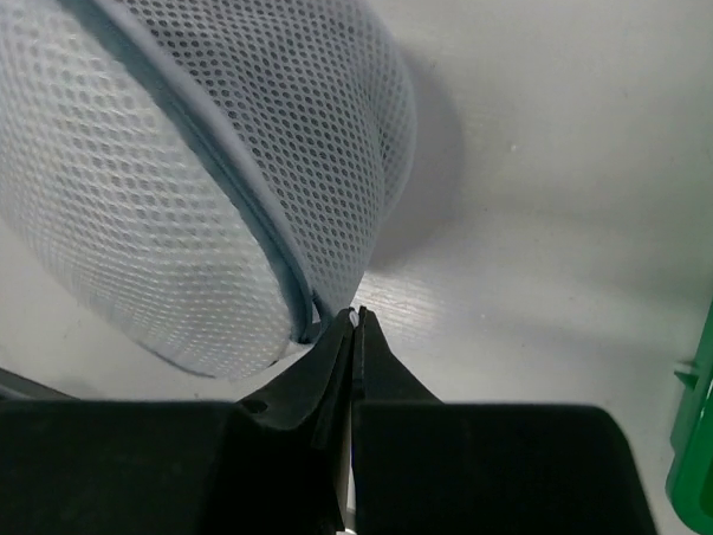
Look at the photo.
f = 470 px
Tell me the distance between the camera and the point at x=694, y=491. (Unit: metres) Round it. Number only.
0.21
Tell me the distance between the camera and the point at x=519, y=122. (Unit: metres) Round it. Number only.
0.27
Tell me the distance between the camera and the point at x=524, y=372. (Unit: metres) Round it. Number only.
0.29
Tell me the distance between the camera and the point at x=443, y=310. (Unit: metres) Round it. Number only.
0.31
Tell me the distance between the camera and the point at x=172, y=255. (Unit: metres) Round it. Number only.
0.14
